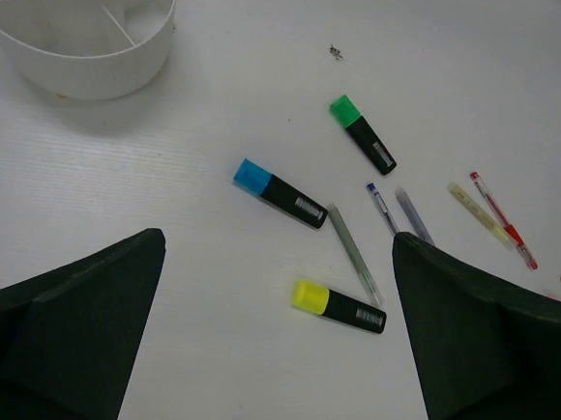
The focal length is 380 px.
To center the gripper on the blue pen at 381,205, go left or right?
Right
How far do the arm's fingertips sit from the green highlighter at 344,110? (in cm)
31.4 cm
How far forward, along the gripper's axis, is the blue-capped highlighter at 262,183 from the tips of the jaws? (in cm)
16.6 cm
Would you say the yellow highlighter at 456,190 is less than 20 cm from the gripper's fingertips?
No
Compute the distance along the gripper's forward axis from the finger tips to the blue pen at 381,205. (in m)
0.184 m
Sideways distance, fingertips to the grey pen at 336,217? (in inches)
Right 2.1 in
